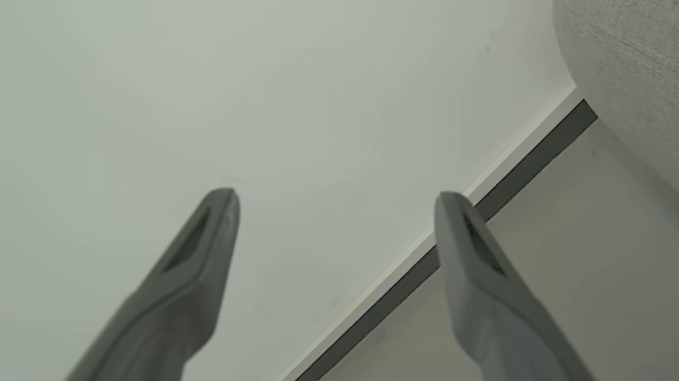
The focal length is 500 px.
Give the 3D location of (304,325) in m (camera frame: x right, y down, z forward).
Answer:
(-0.065, 0.243, 0.911)

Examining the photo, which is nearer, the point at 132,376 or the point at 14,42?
the point at 132,376

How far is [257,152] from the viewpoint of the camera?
702 mm

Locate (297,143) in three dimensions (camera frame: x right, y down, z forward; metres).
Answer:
(-0.061, -0.067, 0.700)

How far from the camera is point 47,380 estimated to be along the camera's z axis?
3.028ft

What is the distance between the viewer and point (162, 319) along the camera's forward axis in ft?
0.253

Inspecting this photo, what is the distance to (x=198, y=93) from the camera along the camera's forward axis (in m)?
0.645

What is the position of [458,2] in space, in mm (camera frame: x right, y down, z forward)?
(147, -234, 607)

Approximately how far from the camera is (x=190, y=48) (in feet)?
2.005

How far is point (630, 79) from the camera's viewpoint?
297mm

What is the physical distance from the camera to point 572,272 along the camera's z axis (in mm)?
637

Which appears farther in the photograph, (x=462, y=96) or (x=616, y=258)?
(x=462, y=96)

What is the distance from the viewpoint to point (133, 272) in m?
0.801

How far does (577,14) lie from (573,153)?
0.428 m

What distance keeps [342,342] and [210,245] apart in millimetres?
889

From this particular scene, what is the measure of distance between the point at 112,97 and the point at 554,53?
0.583 metres

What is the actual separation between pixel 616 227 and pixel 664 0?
41.8 centimetres

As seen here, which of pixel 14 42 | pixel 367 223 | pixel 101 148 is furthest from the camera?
pixel 367 223

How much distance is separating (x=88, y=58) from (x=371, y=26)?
0.351 metres

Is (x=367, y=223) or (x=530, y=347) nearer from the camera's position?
(x=530, y=347)

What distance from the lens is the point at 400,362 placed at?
828 millimetres

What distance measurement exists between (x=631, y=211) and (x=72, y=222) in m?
0.766

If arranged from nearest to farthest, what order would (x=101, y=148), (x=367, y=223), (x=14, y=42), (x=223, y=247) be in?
(x=223, y=247) < (x=14, y=42) < (x=101, y=148) < (x=367, y=223)
